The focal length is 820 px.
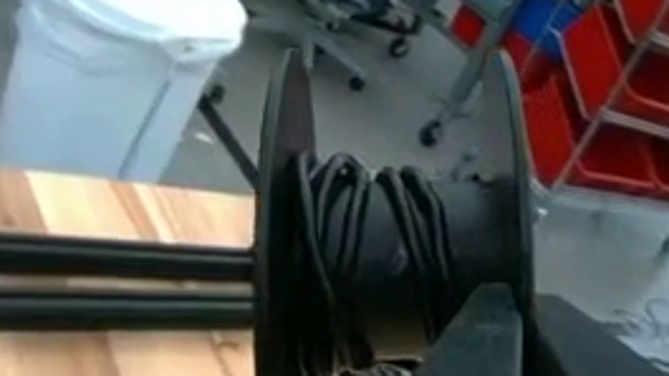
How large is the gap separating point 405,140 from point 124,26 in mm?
2057

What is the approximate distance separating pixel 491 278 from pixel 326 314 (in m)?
0.025

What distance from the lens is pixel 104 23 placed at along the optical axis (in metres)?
1.570

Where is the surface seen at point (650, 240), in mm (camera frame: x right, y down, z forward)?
(1557, 262, 3855)

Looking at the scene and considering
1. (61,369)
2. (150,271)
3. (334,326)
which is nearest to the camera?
(334,326)

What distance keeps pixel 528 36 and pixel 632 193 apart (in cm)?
79.8

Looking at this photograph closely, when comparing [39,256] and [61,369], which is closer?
[61,369]

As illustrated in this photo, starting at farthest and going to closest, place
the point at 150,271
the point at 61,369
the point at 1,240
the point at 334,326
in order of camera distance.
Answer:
the point at 150,271, the point at 1,240, the point at 61,369, the point at 334,326

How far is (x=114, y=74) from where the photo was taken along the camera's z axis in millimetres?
1645

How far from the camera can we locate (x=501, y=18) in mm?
3397

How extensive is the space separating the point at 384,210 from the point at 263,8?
3845mm

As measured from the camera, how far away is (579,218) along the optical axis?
3.645 meters

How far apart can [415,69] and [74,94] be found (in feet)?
10.052

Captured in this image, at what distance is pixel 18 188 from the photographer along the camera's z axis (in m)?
0.648

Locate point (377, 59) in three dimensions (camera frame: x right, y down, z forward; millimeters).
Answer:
(241, -686, 4355)

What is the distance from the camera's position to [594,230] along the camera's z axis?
11.871 feet

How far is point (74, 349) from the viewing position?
52.9 cm

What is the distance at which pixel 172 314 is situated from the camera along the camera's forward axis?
577 millimetres

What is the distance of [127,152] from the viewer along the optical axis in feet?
5.940

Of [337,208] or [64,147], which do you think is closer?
[337,208]

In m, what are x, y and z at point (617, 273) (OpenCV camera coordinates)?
(1.181, 0.358, 3.281)

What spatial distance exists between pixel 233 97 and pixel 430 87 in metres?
1.550
